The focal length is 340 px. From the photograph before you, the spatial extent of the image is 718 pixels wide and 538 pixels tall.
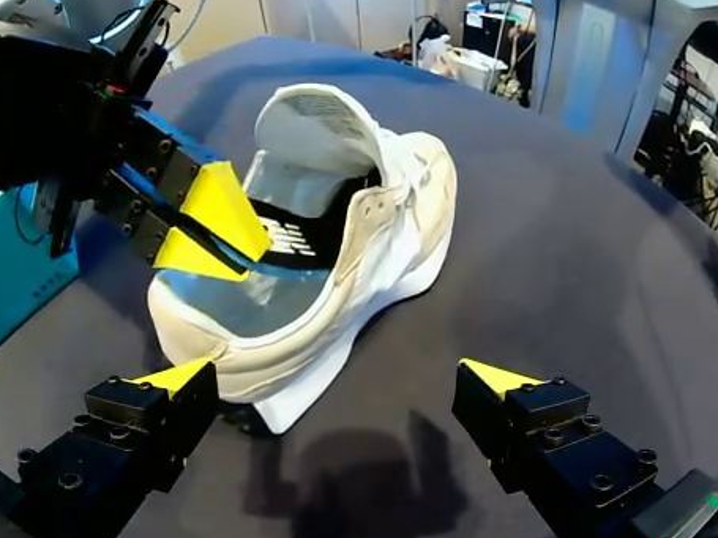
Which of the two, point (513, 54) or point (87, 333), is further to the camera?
point (513, 54)

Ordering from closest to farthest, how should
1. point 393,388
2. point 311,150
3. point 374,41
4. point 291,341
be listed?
point 291,341 → point 311,150 → point 393,388 → point 374,41

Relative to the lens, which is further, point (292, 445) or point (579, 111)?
point (579, 111)

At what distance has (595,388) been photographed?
0.197 metres

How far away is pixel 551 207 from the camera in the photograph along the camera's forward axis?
0.309m

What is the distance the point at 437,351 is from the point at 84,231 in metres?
0.442

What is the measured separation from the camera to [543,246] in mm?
280

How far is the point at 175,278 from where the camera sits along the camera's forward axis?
0.144 metres

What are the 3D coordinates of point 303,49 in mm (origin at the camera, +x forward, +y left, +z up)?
(666, 127, 523)

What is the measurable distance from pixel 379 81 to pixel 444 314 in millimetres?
442

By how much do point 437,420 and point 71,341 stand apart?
1.108ft

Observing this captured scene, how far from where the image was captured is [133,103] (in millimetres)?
104

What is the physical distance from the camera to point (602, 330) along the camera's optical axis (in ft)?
0.736

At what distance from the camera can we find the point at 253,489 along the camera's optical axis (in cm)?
17.5

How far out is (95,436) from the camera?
0.158 feet

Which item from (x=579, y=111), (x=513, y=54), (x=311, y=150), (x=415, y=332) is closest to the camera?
(x=311, y=150)

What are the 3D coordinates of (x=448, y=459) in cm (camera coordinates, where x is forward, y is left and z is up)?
(18.5, -5.9, -12.4)

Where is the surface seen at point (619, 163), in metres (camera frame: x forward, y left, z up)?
(0.355, -0.381, 0.140)

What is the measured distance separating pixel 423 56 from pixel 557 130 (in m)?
2.220

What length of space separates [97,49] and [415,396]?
0.266 m

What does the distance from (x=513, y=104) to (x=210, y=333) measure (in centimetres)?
53.2

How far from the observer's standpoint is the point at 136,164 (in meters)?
0.106

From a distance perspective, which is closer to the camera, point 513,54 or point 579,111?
point 579,111
